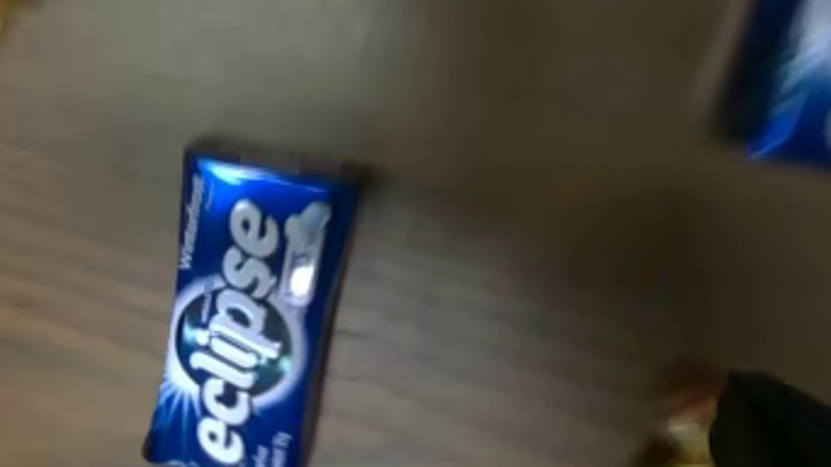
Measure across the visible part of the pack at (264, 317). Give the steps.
Actual size ≈ 4.5 cm
Opposite edges: (172, 301), (330, 330)
Apparent size = √((330 − 172)² + (330 − 301)²) = 161 px
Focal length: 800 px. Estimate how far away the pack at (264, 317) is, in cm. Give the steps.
Depth = focal length × actual size ÷ apparent size = 800 × 4.5 ÷ 161 = 22.4 cm
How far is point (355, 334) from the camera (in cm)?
23.5
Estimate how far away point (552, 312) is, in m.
0.226
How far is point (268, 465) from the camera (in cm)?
23.0
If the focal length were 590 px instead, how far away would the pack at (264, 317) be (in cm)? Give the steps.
Depth = focal length × actual size ÷ apparent size = 590 × 4.5 ÷ 161 = 16.5 cm
